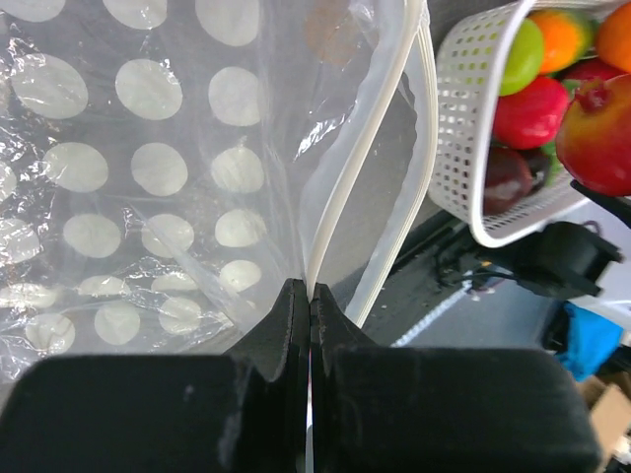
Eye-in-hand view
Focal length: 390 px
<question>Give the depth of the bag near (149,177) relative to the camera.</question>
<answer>26.0 cm</answer>
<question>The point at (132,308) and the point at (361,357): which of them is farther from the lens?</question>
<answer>The point at (132,308)</answer>
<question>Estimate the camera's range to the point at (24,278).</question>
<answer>24.0 cm</answer>
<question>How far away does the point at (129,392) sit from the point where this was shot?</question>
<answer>3.2 cm</answer>
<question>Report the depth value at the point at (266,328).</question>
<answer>9.5 cm</answer>
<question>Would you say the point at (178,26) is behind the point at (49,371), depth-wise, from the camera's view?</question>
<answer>Yes</answer>
